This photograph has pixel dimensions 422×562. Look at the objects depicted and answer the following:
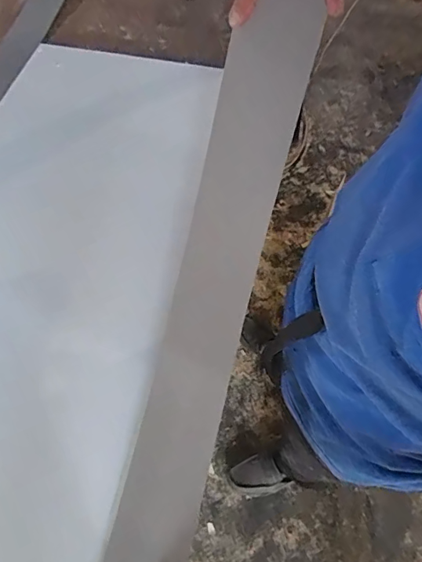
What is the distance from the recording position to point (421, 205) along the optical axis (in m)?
0.265

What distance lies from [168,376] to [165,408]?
3.4 centimetres

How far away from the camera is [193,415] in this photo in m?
0.459

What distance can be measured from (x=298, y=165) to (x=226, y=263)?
0.406ft

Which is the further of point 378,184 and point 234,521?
point 234,521

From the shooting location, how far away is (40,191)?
0.690m

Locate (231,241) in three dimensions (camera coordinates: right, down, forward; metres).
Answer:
(0.022, -0.042, 0.473)

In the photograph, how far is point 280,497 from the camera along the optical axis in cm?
117.7

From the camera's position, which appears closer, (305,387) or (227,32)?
(305,387)

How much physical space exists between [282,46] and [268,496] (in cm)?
110.5

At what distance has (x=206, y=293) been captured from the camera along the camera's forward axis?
0.464 m

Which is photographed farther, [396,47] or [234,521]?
[234,521]

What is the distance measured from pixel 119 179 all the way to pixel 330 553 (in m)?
1.050

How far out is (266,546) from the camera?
111.6cm

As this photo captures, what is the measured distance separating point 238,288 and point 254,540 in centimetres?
94.3

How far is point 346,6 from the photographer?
0.381 metres

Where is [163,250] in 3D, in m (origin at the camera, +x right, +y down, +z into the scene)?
(-0.084, -0.051, 0.756)

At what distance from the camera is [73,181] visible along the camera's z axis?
71.4 cm

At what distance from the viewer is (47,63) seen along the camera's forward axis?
0.821m

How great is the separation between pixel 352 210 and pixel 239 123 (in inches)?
6.82

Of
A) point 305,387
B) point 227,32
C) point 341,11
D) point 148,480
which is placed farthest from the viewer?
point 227,32

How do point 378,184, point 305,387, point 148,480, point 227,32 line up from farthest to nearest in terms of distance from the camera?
point 227,32 > point 305,387 > point 148,480 > point 378,184

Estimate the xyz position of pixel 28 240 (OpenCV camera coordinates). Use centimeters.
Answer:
(-28.0, -6.1, 66.8)
